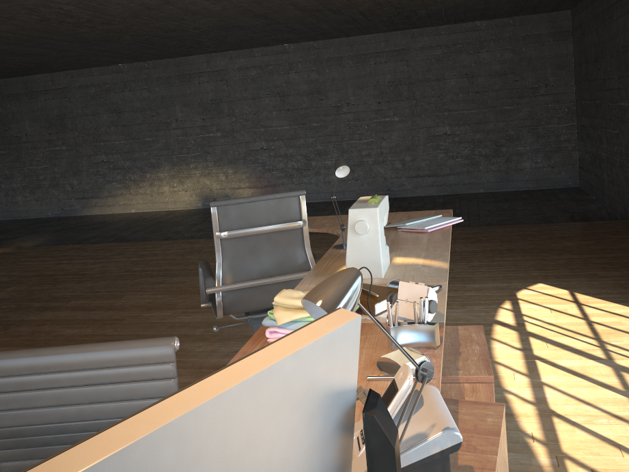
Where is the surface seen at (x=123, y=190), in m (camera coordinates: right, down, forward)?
(-3.38, -0.82, 10.72)

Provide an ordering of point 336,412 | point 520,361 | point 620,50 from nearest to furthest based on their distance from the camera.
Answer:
point 336,412 < point 520,361 < point 620,50

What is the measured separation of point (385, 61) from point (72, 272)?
18.3 feet

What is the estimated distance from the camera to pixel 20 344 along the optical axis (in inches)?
164

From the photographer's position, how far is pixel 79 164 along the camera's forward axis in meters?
10.8

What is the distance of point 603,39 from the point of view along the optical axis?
22.0ft

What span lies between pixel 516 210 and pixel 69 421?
22.6ft

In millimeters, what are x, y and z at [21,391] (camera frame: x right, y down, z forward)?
(-697, 366, 1490)

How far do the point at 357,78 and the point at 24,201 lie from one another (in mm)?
6616

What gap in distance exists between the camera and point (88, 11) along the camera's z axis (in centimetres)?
557

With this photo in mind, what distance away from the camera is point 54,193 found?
11.1m

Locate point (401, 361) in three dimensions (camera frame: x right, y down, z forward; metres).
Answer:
(0.21, 0.29, 1.47)

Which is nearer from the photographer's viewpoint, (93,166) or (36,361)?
(36,361)

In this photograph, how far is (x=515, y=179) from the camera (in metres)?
9.12

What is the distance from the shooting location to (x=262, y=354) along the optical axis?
61 cm

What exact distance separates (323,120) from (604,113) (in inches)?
167

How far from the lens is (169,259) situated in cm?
631

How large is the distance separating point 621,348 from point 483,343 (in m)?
1.63

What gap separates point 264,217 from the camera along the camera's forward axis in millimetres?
2766

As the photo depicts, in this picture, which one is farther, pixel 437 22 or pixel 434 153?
pixel 434 153

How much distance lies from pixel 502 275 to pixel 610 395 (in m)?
1.95

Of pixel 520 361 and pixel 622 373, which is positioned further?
pixel 520 361

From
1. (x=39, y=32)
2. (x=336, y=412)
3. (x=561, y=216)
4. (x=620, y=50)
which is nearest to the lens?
(x=336, y=412)
